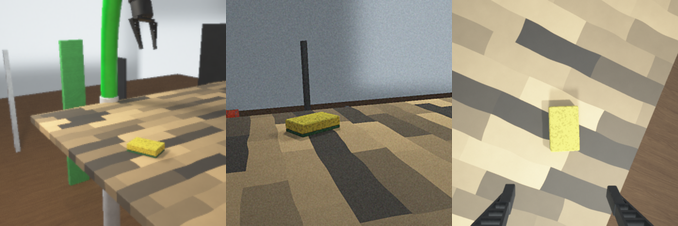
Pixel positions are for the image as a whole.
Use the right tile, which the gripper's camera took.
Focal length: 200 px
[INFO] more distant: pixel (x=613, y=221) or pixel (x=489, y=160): Pixel (x=613, y=221).
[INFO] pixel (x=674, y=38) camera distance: 476 millimetres.
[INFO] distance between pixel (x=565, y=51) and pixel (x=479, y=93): 200 millimetres.
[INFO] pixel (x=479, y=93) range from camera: 411 millimetres.
